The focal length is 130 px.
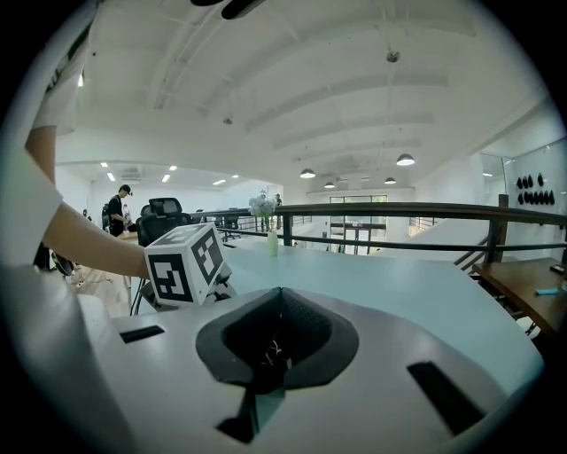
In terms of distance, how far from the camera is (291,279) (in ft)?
1.446

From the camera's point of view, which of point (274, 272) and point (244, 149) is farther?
point (244, 149)

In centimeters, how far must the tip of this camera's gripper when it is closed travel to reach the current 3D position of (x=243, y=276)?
42.3

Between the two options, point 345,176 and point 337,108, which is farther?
point 345,176

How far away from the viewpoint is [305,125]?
3.280m

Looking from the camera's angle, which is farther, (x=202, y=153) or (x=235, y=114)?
(x=202, y=153)

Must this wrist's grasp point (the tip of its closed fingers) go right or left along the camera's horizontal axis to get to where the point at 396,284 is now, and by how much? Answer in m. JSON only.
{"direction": "right", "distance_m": 0.372}

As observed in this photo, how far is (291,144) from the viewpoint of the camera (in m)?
4.175

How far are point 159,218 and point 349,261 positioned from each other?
4.529ft

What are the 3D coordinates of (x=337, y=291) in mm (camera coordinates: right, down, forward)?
(157, 198, 354)

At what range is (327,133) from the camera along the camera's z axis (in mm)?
3427

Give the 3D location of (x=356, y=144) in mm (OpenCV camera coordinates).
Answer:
(2476, -2713, 3812)

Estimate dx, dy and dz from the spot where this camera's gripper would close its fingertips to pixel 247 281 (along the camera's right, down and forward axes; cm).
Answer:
(-11.8, 14.7, 33.1)

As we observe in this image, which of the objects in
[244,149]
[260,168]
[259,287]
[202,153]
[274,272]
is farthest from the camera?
[260,168]

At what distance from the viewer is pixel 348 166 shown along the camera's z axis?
204.37 inches

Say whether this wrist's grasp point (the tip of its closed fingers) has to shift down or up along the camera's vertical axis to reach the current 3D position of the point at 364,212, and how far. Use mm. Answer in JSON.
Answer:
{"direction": "up", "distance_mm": 117}

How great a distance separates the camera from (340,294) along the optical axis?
1.104 feet

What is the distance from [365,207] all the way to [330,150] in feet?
15.512

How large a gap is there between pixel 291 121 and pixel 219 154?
8.046 feet

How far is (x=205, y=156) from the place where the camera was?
358.4cm

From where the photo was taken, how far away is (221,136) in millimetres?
3363

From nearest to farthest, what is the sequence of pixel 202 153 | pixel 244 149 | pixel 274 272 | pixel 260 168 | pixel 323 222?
pixel 274 272 < pixel 202 153 < pixel 244 149 < pixel 260 168 < pixel 323 222

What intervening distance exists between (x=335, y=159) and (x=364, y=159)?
1.174 metres

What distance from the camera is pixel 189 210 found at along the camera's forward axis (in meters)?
5.513

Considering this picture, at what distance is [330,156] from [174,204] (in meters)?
5.109

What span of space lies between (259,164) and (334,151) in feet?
9.397

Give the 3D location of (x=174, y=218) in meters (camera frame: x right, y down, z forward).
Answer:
(-0.979, -0.049, 1.003)
